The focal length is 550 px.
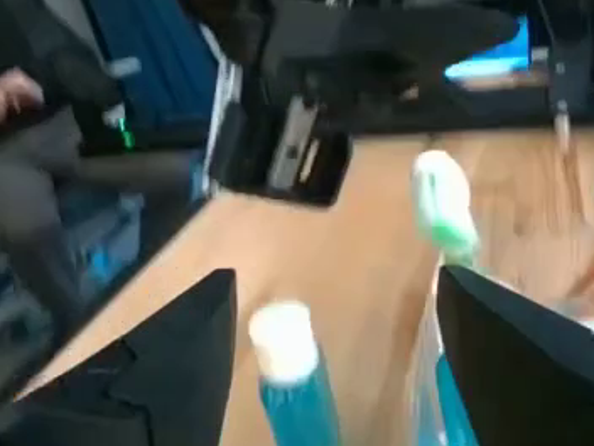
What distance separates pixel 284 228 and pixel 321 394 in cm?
24.3

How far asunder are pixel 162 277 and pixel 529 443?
0.370m

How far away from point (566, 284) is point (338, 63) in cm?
20.7

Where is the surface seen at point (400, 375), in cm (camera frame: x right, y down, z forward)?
(5.3, 7.8, 28.4)

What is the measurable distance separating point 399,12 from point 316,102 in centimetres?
5.2

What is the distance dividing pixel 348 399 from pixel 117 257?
68.88 inches

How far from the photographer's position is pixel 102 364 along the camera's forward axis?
0.067 meters

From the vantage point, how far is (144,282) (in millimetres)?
420

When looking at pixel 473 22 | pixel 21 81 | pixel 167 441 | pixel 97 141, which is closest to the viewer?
pixel 167 441

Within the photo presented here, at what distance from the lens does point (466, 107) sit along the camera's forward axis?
52.3 cm

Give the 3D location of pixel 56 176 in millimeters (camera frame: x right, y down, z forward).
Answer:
(-667, -129, 1501)

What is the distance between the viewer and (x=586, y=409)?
0.063m

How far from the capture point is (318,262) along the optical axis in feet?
1.276

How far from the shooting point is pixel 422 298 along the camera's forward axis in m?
0.331

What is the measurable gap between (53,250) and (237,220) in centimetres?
106.8

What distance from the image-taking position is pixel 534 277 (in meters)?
0.324

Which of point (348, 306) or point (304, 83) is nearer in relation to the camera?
point (304, 83)

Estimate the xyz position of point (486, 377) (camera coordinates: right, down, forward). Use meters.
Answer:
(0.030, 0.024, 0.087)

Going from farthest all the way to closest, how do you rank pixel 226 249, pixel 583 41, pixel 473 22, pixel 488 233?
pixel 583 41, pixel 226 249, pixel 488 233, pixel 473 22

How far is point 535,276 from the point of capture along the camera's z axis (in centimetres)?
32.5

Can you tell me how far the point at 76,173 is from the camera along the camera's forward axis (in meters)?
1.529

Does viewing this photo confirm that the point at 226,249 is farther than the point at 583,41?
No

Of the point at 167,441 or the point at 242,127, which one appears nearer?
the point at 167,441
